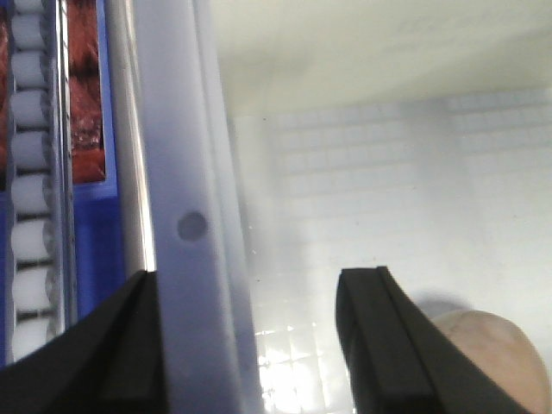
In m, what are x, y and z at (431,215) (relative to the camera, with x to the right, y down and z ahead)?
(0.131, 0.022, 0.337)

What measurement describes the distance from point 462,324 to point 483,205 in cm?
12.8

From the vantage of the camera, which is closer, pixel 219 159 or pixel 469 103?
pixel 219 159

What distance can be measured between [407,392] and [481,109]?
32.2cm

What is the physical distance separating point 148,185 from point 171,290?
2.0 centimetres

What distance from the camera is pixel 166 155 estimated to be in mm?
83

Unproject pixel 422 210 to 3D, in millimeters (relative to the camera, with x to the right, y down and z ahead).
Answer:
(124, 18, 338)

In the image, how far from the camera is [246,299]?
9.0cm

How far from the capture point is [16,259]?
318mm

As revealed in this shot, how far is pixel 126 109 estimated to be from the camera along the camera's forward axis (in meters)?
0.329

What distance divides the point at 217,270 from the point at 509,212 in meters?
0.319

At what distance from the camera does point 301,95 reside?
0.984 ft

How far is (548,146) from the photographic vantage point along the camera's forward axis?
1.147ft

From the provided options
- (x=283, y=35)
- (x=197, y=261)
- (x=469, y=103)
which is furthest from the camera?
(x=469, y=103)

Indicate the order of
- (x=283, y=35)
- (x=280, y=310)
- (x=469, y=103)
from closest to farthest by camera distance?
1. (x=283, y=35)
2. (x=280, y=310)
3. (x=469, y=103)

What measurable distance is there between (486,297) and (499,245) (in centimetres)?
4.1

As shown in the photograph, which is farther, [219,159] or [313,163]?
[313,163]

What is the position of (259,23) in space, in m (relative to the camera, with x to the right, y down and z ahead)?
(-0.003, -0.082, 0.216)

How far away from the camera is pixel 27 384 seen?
68 mm

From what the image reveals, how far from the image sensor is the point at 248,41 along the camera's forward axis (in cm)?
22.9

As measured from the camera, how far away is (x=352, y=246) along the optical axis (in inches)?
12.69

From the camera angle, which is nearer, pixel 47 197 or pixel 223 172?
pixel 223 172

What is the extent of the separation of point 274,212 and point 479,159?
0.556 ft
